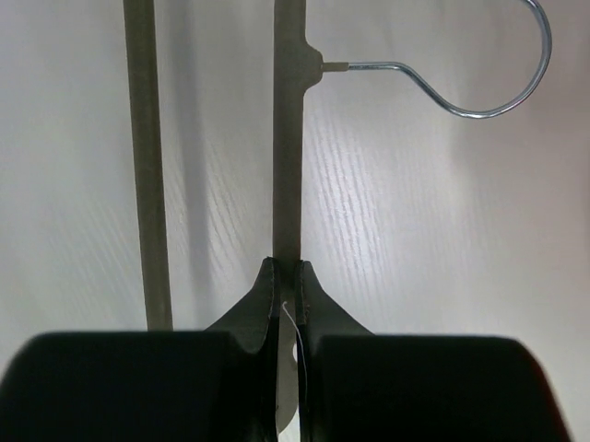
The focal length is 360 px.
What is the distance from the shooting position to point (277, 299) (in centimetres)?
10.4

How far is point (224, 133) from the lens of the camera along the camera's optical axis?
7.52 inches

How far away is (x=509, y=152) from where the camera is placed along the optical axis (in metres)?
0.202

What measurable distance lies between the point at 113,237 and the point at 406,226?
0.556 ft

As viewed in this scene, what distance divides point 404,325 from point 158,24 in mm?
221

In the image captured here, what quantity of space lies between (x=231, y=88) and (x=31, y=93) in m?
0.101

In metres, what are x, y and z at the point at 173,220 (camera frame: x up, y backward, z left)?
(0.002, -0.204, 0.070)

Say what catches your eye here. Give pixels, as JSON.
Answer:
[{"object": "wire hook", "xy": [478, 113]}]

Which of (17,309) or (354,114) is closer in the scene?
(354,114)

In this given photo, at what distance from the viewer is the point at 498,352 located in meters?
0.033

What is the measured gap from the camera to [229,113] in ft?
0.618

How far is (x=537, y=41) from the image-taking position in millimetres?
185

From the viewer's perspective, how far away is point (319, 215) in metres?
0.207

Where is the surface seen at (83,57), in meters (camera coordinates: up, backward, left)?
(0.083, -0.177, 0.106)

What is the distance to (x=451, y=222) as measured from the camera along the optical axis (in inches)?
8.37

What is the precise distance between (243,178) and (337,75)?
73 millimetres

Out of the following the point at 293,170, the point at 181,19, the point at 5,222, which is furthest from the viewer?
the point at 5,222

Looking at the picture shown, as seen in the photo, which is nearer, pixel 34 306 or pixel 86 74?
pixel 86 74
